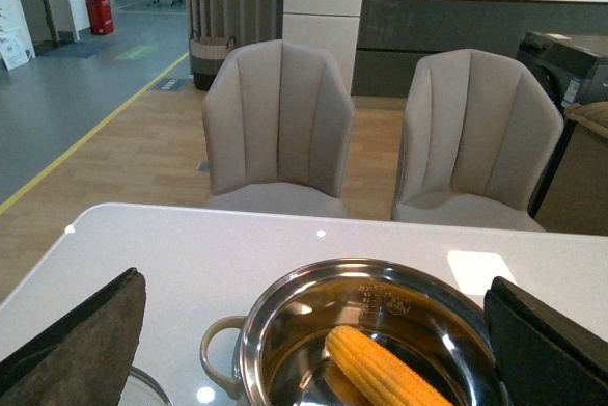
What's the lateral misalignment of the corn seen at [402, 395] relative to the jaws? No need to be exact. -> Right: 11cm
Gripper needs to face the pot seen at [255, 360]. What's the shift across and up/down? No need to be exact. -> Left: 3cm, down: 23cm
wrist view, how much up or down to line the jaws with the corn seen at [402, 395]? No need to be exact. -> Down: 27cm
Project the fingertip-to-pot seen at [255, 360] vector onto the approach axis: how long is it? No need to be exact. -> Approx. 16cm
